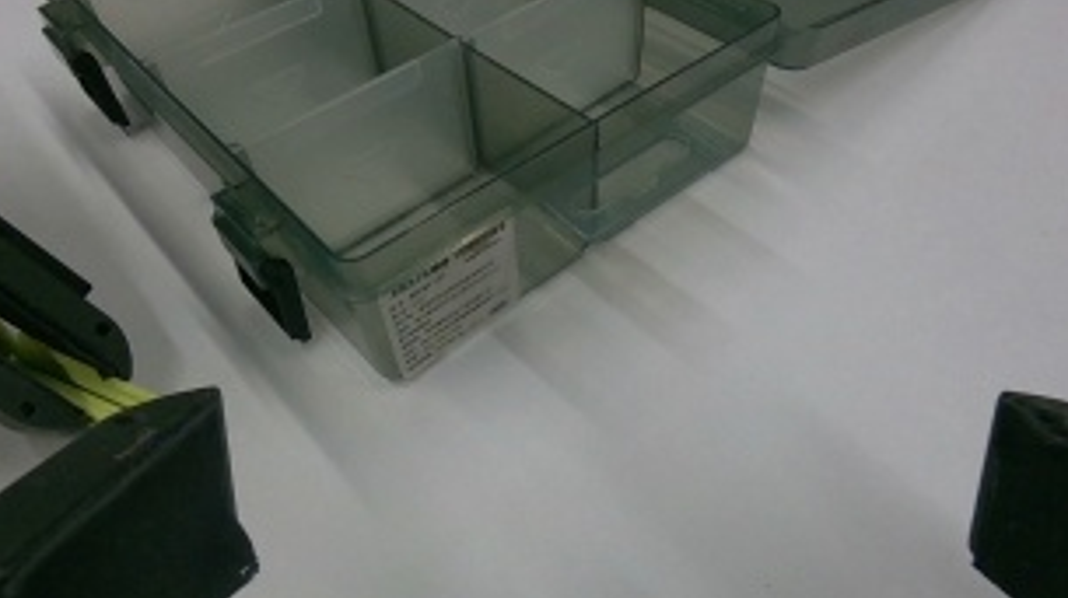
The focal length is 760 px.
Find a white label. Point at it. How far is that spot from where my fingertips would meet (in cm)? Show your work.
Where the fingertips would meet: at (598, 414), depth ≈ 11.2 cm
White label: at (449, 299), depth ≈ 16.8 cm
Forward = object depth − fingertip depth = 16.8 − 11.2 = 5.6 cm
Right of the fingertips ≈ -2.8 cm
Down from the fingertips ≈ -2.2 cm
Straight-line distance = √(forward² + right² + down²) = √(5.6² + (-2.8)² + (-2.2)²) = 6.6 cm
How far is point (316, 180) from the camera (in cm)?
18.1
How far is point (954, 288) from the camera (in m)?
0.185
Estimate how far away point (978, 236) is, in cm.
19.5
